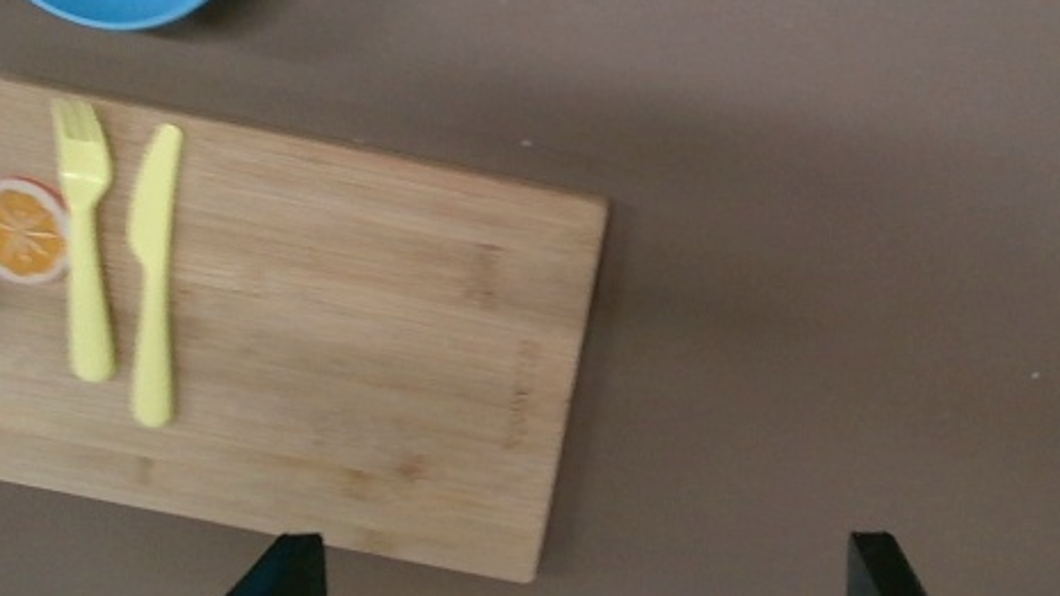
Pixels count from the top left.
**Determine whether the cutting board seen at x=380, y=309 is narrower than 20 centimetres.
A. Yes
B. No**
B

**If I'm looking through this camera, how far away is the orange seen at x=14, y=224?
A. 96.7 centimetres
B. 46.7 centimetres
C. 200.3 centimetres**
B

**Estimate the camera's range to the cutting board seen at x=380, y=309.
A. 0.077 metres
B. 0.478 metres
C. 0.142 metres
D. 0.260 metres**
B

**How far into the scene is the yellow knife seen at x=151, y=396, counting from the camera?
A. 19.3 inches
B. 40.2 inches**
A

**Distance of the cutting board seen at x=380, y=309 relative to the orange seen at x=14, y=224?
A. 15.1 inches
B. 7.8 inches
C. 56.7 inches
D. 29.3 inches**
B

